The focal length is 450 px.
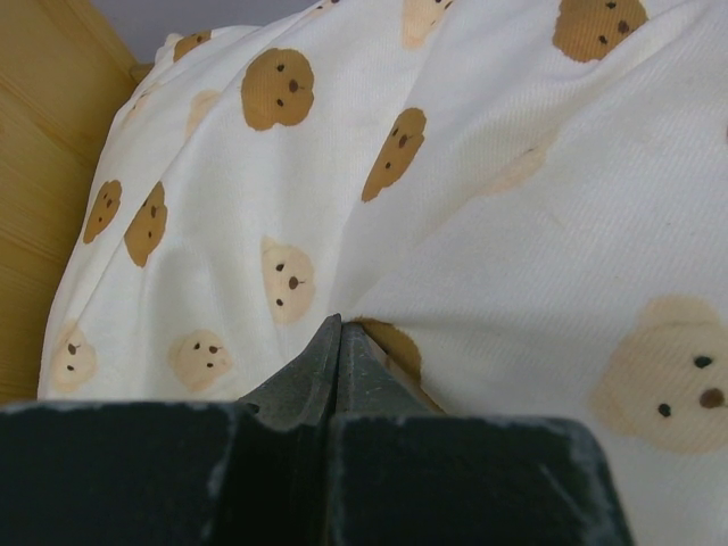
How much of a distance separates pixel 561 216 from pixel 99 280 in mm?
219

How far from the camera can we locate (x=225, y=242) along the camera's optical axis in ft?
0.70

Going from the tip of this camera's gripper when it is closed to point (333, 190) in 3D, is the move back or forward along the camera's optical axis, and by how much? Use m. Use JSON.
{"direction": "forward", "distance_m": 0.053}

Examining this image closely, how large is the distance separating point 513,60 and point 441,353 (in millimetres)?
116

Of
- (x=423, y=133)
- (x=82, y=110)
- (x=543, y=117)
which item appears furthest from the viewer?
(x=82, y=110)

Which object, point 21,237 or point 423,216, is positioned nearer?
point 423,216

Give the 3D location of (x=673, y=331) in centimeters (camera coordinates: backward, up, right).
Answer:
(-11.8, -1.5, 8.3)

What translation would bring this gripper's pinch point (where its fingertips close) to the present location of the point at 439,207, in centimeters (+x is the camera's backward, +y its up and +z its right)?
(-1.0, 4.2, 3.4)

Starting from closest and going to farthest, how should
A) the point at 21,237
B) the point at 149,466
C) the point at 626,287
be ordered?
the point at 149,466 < the point at 626,287 < the point at 21,237

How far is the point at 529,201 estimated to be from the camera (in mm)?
137

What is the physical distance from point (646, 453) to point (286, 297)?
143 mm

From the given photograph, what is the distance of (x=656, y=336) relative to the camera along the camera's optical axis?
4.68 inches

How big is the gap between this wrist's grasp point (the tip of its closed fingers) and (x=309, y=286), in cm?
5.2

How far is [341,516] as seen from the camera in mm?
30

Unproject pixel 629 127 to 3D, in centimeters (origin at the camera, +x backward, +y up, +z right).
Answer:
(-13.3, 4.5, 8.1)

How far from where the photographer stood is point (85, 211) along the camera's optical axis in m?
0.32

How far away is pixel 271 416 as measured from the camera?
71 millimetres

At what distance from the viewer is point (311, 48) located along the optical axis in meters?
0.22

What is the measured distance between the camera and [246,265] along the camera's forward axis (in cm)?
21.0

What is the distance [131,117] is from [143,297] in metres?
0.15

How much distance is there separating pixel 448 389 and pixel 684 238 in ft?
0.26

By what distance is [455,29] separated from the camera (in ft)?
0.63

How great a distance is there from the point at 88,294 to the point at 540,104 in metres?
0.24

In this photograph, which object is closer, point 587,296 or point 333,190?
point 587,296

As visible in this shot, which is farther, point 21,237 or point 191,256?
point 21,237

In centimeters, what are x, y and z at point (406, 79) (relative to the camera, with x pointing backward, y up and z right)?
(-20.0, 8.9, 2.0)

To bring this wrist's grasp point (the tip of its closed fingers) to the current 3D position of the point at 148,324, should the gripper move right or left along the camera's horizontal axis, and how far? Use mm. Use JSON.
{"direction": "left", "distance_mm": 96}
